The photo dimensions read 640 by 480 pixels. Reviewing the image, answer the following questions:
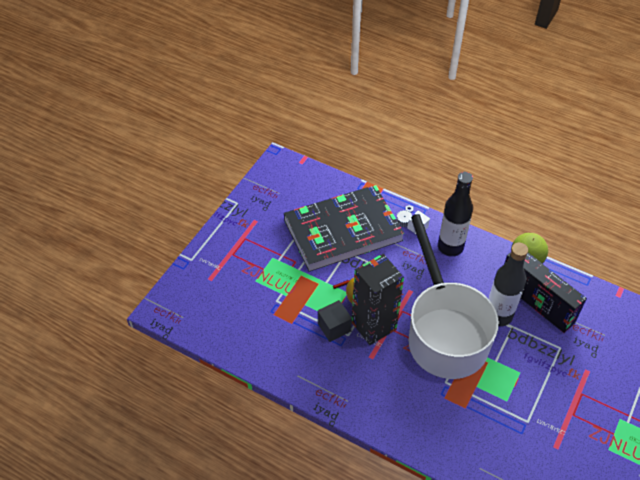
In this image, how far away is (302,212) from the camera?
187.6 cm

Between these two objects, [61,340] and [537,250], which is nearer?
[537,250]

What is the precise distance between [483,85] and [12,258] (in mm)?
1824

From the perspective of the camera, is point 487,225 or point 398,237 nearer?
point 398,237

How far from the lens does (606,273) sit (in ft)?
8.701

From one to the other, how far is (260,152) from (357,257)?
1.227 metres

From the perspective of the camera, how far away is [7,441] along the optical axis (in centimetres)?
230.4

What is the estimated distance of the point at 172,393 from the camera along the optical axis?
239.4 centimetres

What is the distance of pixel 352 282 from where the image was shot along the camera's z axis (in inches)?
67.91

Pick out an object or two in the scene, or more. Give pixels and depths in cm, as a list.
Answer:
- book (343, 227): 185.0 cm

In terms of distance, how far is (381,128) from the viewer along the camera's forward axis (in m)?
3.046

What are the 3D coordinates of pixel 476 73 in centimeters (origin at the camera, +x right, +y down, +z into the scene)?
(61.0, -64.9, 322.8)

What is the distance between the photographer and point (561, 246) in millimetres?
2718

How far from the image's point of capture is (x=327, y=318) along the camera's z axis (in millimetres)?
1677

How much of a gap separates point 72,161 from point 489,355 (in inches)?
72.07

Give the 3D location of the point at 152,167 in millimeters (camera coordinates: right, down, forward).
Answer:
(-592, -256, 2927)

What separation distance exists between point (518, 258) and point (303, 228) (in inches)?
19.89
